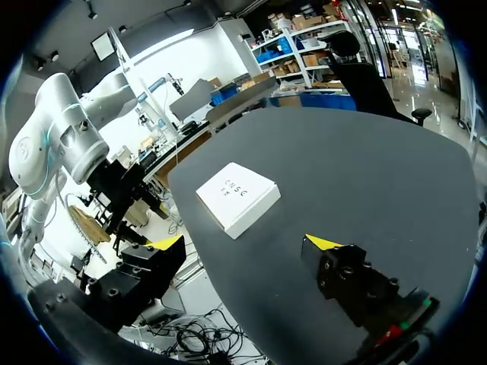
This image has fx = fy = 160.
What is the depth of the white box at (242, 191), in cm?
34.5
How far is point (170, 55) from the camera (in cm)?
236.8
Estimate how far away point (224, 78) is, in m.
3.141
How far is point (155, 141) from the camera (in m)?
2.480
